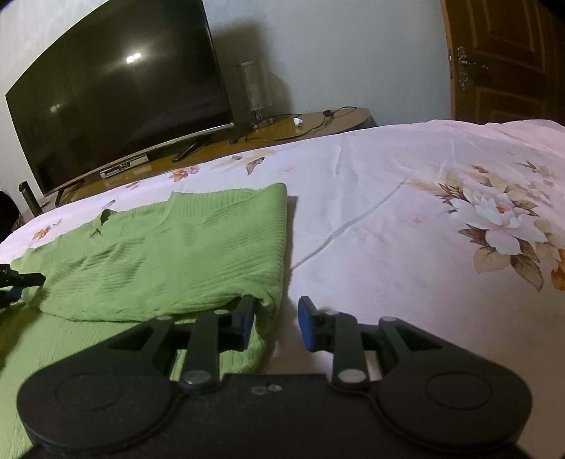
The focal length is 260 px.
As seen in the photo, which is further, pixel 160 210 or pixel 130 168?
pixel 130 168

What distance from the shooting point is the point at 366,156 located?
1.169ft

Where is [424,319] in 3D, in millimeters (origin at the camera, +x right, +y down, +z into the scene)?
(96, 52, 145)

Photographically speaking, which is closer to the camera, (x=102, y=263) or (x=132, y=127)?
(x=102, y=263)

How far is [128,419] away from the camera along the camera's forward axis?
3.7 cm

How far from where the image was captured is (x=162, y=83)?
28.85 inches

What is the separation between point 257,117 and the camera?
0.947 metres

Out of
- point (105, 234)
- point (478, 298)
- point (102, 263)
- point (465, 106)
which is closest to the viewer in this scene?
point (478, 298)

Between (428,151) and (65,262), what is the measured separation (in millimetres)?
564

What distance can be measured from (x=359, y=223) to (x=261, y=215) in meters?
0.094

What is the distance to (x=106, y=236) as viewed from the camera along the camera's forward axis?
1.042 ft

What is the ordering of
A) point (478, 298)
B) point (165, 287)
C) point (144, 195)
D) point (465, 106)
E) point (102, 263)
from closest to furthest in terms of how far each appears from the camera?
point (478, 298), point (165, 287), point (102, 263), point (144, 195), point (465, 106)

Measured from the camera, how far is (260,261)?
0.664ft

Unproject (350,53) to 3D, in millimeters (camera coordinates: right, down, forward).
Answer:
(311, -776, 858)

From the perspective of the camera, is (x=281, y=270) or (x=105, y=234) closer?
(x=281, y=270)

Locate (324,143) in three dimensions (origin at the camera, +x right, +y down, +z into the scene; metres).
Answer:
(0.084, -0.167, 0.430)

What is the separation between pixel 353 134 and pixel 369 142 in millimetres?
57

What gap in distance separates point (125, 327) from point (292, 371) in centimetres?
13.9

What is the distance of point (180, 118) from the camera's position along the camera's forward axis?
821mm

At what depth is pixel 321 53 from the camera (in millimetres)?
870

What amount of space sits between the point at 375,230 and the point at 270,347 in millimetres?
141

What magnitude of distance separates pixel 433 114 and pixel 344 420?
134.5cm

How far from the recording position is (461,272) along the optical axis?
0.540ft
